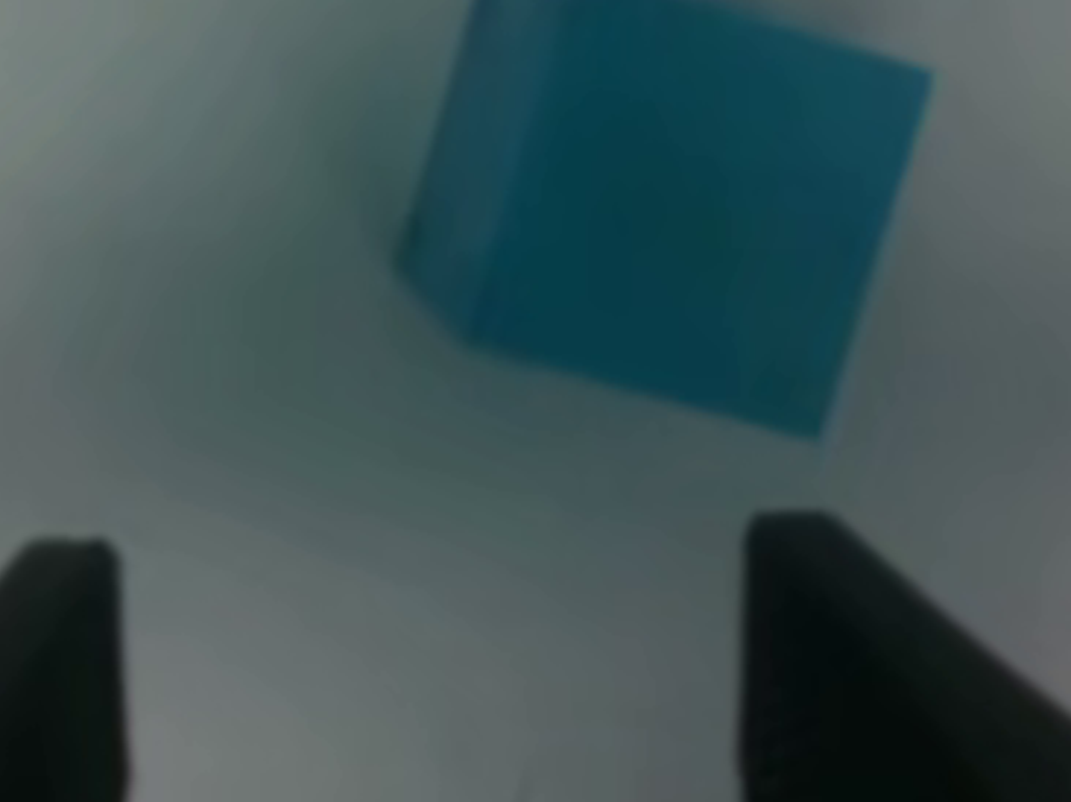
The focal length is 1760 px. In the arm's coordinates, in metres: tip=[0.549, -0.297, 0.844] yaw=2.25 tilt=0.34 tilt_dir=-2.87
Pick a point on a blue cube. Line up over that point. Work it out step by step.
Blue cube: pixel (668, 232)
Spot straight below the gripper: (270, 369)
Gap right in the picture ≈ 0.036 m
Gap up in the picture ≈ 0.021 m
Picture right, in the arm's axes = (cos(yaw), sin(yaw)) = (cos(2.25), sin(2.25)) = (-0.628, 0.778)
Picture up, in the arm's axes = (-sin(yaw), cos(yaw)) = (-0.778, -0.628)
Move = gap right × picture right + gap up × picture up = 0.036 × (-0.628, 0.778) + 0.021 × (-0.778, -0.628) = (-0.039, 0.015) m
New position = tip + move = (0.549, -0.297) + (-0.039, 0.015) = (0.510, -0.282) m
Distance to move = √((-0.039)² + 0.015²) = 0.042 m
Already lined up (within 0.02 m)? 0.042 ≥ 0.02, so no
